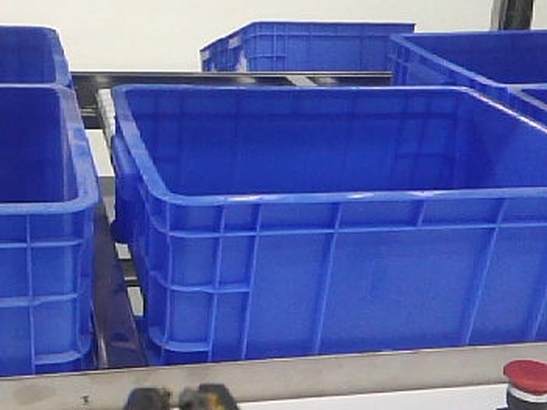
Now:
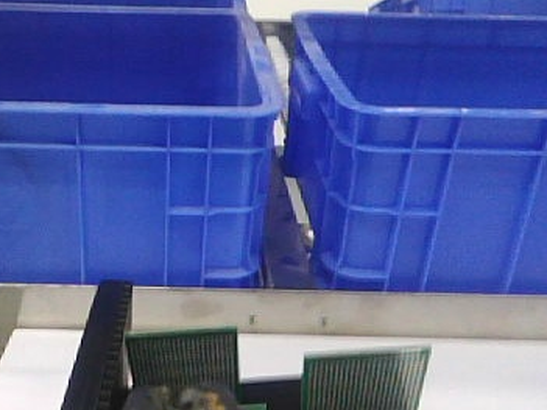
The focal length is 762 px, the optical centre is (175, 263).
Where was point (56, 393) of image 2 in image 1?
out of view
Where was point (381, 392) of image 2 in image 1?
out of view
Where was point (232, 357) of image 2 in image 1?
out of view
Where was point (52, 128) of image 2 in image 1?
out of view
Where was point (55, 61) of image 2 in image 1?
out of view
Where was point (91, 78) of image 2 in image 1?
out of view
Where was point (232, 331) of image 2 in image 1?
out of view
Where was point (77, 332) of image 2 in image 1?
out of view
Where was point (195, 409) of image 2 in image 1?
on the gripper
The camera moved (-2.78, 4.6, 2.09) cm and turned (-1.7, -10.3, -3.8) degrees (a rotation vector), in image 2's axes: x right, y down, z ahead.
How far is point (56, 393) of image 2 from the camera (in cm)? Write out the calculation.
In image 1: out of view, so can't triangulate
Depth by eye ≈ 51.8 cm
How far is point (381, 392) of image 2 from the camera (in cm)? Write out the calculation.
In image 1: out of view, so can't triangulate
Depth by eye ≈ 39.2 cm
